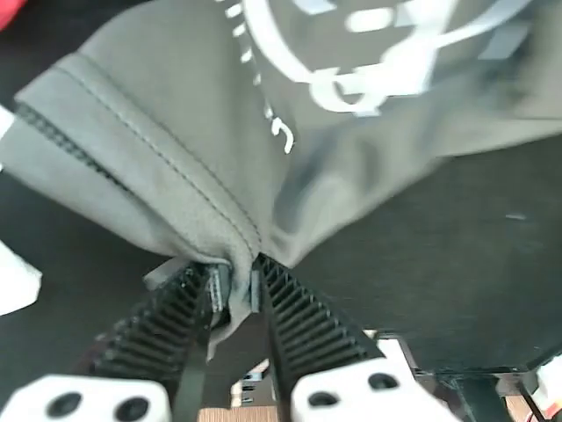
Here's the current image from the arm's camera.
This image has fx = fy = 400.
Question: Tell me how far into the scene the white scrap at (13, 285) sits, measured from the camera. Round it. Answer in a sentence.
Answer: The distance from the camera to the white scrap at (13, 285) is 0.23 m.

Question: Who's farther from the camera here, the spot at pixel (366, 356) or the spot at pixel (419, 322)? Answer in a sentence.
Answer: Comparing the spot at pixel (366, 356) with the spot at pixel (419, 322), the object at greater depth is the spot at pixel (419, 322).

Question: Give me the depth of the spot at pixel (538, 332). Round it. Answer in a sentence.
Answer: The spot at pixel (538, 332) sits 0.26 m from the camera.

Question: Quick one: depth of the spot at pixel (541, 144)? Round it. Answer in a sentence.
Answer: The camera is separated from the spot at pixel (541, 144) by 0.20 m.

